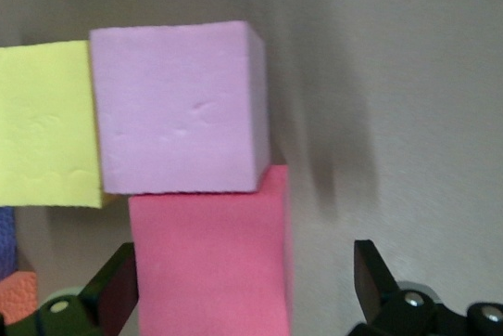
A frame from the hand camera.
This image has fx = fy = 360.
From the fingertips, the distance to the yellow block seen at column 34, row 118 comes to 0.10 m.
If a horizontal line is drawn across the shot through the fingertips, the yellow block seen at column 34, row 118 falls above it.
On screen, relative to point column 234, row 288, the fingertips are higher.
